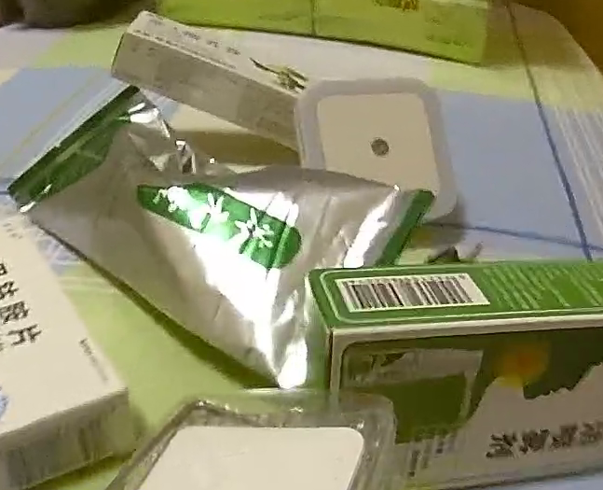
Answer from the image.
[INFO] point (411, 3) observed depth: 49 cm.
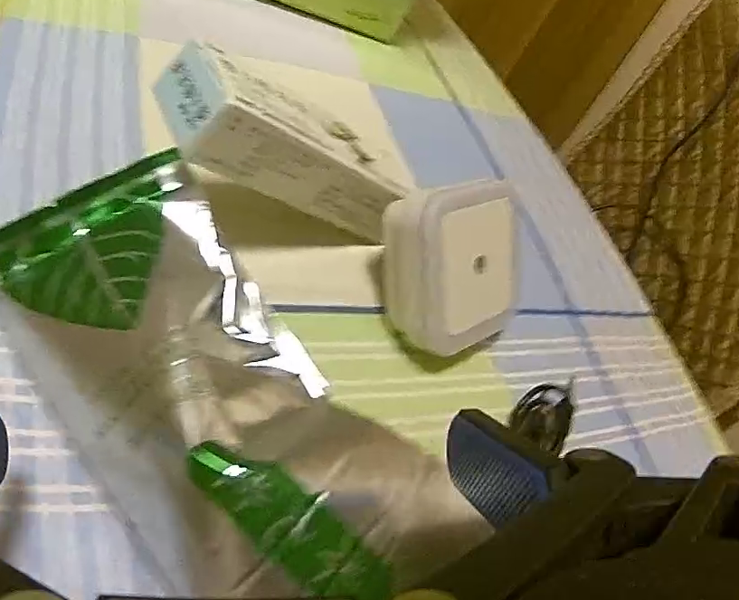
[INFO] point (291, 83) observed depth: 36 cm.
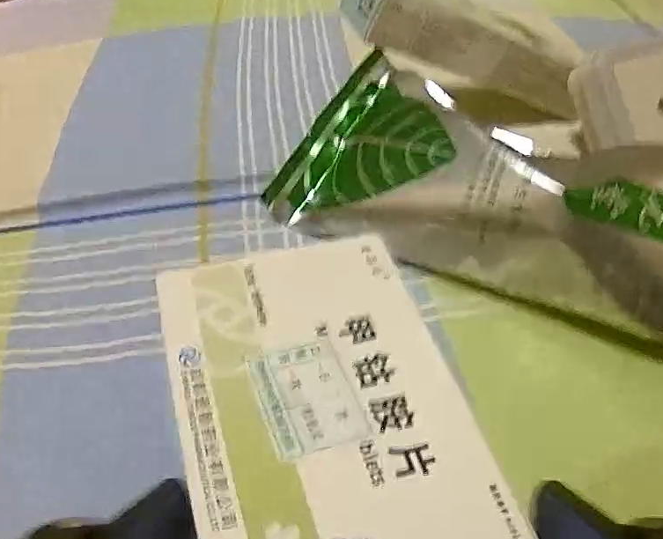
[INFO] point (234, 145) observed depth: 28 cm.
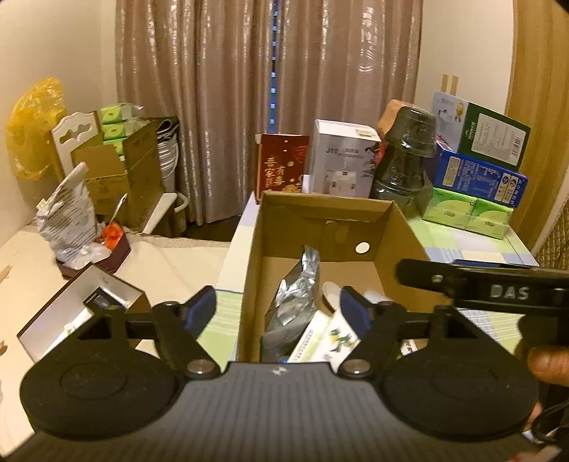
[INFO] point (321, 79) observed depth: 128 cm.
